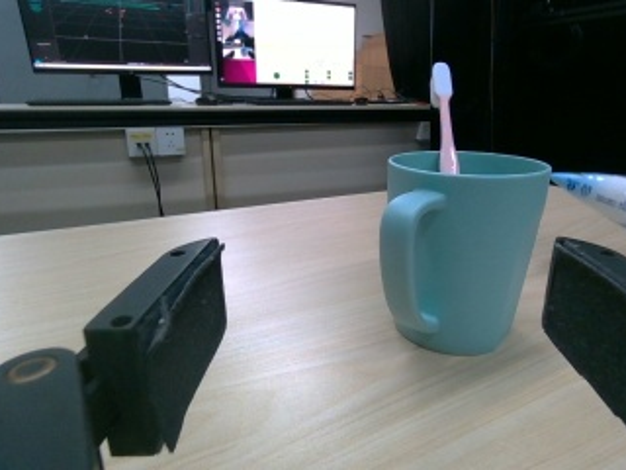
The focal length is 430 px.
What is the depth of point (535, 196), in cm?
20.4
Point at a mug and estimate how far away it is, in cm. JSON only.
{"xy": [464, 251], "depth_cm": 20.5}
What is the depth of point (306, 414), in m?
0.190
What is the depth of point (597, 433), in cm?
17.9
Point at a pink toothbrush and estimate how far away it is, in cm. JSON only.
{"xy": [443, 118], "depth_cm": 27.3}
